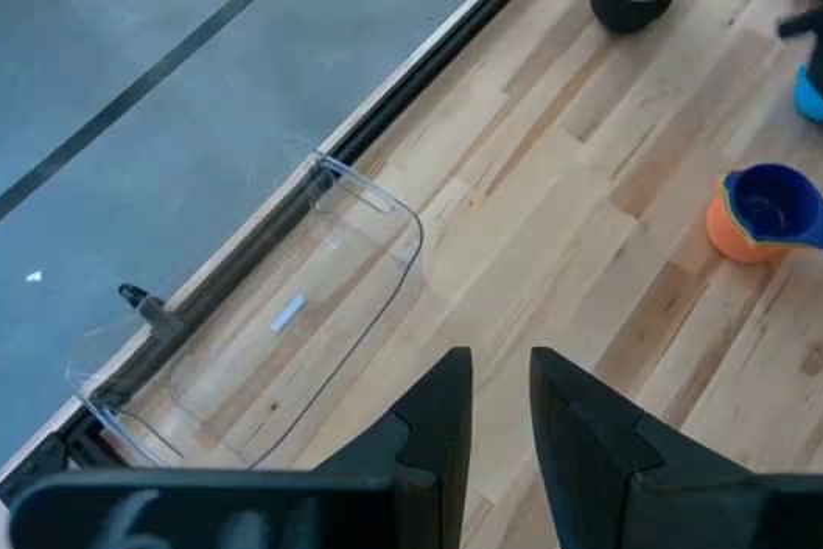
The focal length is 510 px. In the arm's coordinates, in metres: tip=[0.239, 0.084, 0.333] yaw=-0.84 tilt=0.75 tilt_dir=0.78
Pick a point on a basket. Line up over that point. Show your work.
Basket: pixel (288, 328)
Where the gripper would land: (494, 465)
Offset right in the picture ~ -0.191 m
Offset up in the picture ~ 0.123 m
Picture right, in the arm's axes = (cos(yaw), sin(yaw)) = (cos(-0.84), sin(-0.84)) = (0.667, -0.745)
Picture up, in the arm's axes = (-sin(yaw), cos(yaw)) = (0.745, 0.667)
Move = offset right * picture right + offset up * picture up = -0.191 * (0.667, -0.745) + 0.123 * (0.745, 0.667) = (-0.036, 0.224) m
Goal = tip + move = (0.239, 0.084) + (-0.036, 0.224) = (0.203, 0.308) m
Length of the move = sqrt((-0.036)**2 + 0.224**2) = 0.227 m
Lined up before moving (within 0.02 m)? 0.227 >= 0.02, so no
